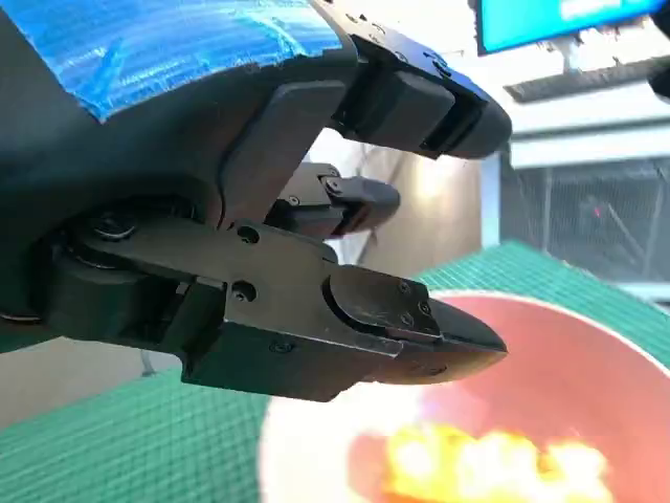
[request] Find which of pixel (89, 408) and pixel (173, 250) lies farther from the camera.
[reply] pixel (89, 408)
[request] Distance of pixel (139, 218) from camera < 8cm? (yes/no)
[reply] Yes
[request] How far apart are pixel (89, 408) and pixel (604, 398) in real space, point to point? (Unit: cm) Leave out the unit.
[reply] 41.6
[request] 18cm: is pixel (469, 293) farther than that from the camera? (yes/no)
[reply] Yes
